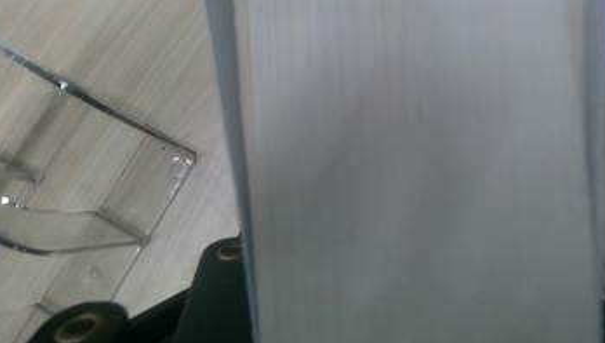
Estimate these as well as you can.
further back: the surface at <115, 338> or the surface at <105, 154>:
the surface at <105, 154>
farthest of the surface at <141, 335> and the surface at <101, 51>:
the surface at <101, 51>
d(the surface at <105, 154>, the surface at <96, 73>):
69 mm
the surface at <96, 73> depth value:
324 mm
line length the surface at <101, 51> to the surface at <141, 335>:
316 mm
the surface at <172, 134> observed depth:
316 mm
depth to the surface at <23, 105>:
321 mm
